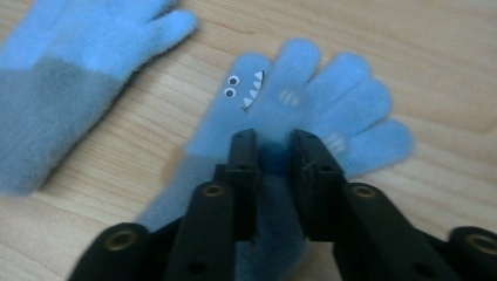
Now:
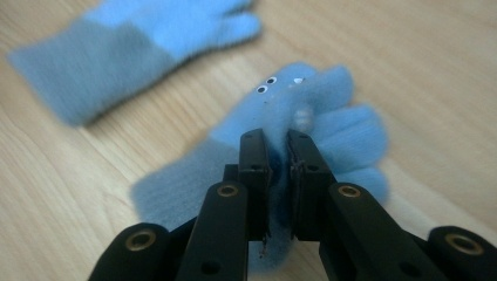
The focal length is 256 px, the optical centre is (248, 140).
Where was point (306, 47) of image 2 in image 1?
[249, 26]
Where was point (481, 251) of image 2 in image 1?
on the gripper
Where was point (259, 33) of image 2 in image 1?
[197, 26]
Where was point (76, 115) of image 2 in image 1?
[24, 179]
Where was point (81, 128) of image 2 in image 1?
[35, 193]
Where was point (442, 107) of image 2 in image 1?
[390, 42]
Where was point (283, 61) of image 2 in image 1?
[231, 46]
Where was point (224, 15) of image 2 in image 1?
[154, 17]
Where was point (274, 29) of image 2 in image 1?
[211, 18]
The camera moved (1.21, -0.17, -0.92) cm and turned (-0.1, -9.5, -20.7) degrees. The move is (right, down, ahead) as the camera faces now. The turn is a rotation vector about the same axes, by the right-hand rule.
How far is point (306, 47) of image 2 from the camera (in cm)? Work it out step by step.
Same point in image 1: (249, 26)
Lens distortion: small
Corrected for the turn = (249, 26) rotated by (0.1, 9.5, 20.7) degrees = (333, 38)
Parallax in x = 333 - 306 = 27 px
Pixels from centre = 333 - 248 = 85 px
Depth = (focal length * move right - pixels from centre * move ahead) / parallax = (256 * 1.21 - 85 * (-0.92)) / 27 = (309.76 - (-78.2)) / 27 = 387.96 / 27 = 14.4 cm
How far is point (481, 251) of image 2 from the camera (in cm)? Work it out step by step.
Same point in image 1: it moves with the camera, so can't triangulate
Depth by eye: about 5.2 cm
